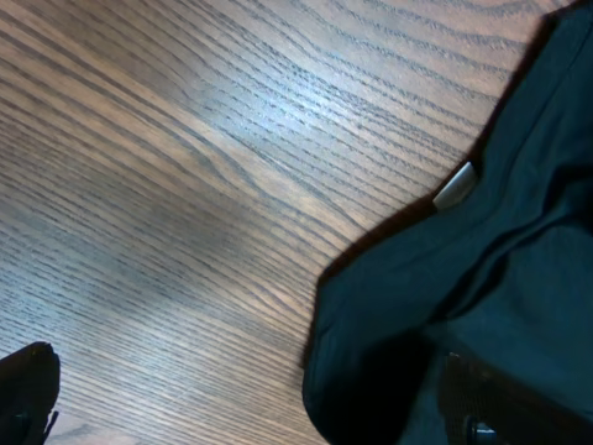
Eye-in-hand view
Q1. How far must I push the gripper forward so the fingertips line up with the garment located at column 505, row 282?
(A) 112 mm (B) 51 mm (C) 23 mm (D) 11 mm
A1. (A) 112 mm

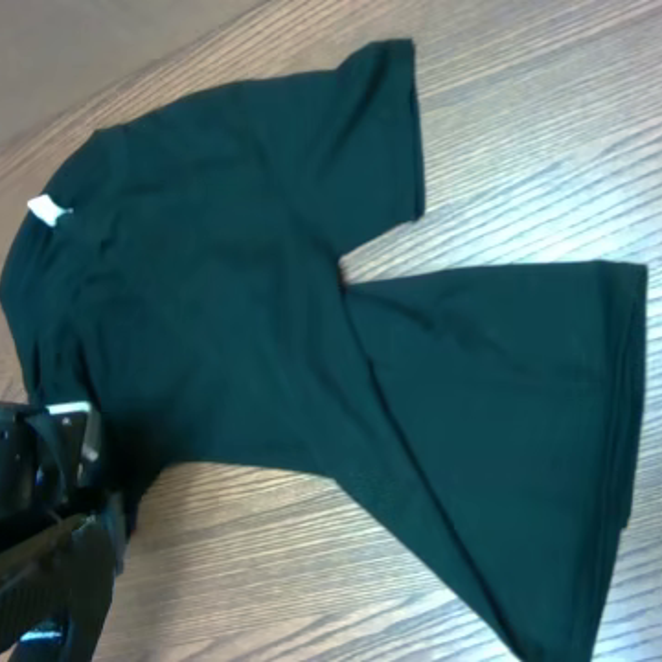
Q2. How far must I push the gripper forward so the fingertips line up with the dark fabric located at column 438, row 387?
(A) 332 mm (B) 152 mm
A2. (A) 332 mm

